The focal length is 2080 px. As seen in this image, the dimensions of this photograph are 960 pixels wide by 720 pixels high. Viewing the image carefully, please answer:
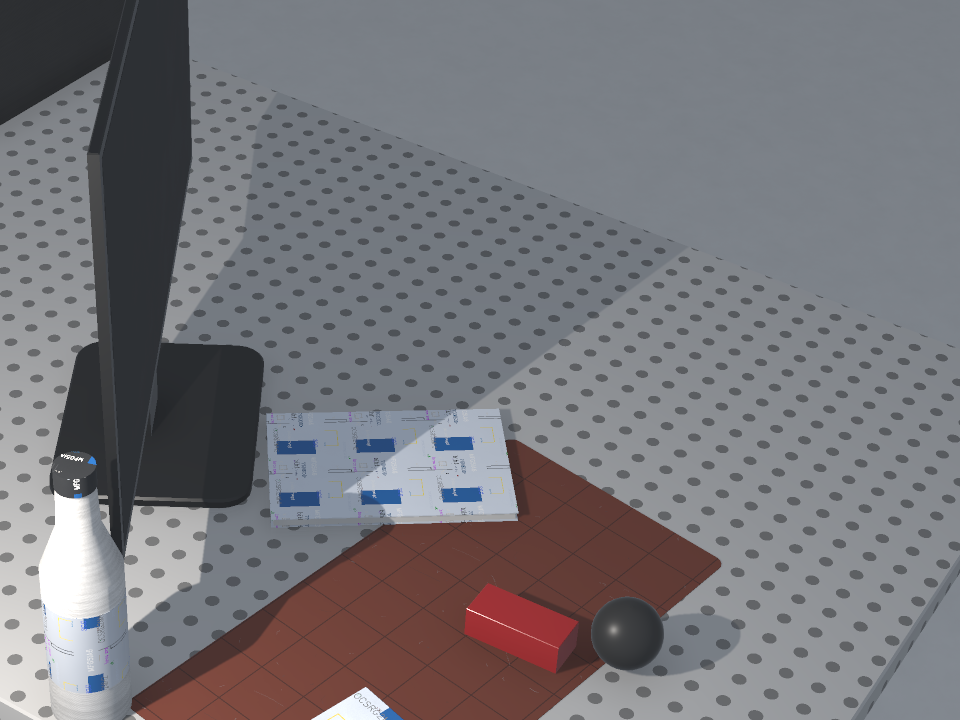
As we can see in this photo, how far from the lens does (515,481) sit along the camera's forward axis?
179.8 cm

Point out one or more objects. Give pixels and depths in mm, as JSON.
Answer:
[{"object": "monitor", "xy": [134, 296], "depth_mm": 1551}, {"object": "ball", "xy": [627, 633], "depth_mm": 1588}]

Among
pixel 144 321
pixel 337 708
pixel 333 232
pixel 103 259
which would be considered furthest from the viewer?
pixel 333 232

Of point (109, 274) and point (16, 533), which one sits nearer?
point (109, 274)

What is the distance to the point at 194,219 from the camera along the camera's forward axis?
2096 millimetres

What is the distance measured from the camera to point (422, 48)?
4.353 m

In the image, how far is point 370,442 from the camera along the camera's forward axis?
181.4 cm

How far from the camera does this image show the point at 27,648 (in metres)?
1.605

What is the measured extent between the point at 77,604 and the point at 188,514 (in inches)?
11.14

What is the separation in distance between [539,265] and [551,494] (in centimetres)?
34.9

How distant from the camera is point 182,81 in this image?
1870mm

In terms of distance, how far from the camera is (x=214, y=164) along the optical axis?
2.181 meters

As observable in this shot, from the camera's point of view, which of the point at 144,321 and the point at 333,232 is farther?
the point at 333,232

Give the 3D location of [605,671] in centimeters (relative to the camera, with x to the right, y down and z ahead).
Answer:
(9.8, 24.3, 162.2)

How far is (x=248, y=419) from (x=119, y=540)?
1.042 feet

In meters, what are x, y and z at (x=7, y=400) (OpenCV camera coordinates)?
(-0.419, 0.036, 1.847)

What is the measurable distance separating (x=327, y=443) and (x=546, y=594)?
25.2 cm

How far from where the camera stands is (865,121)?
4.219m
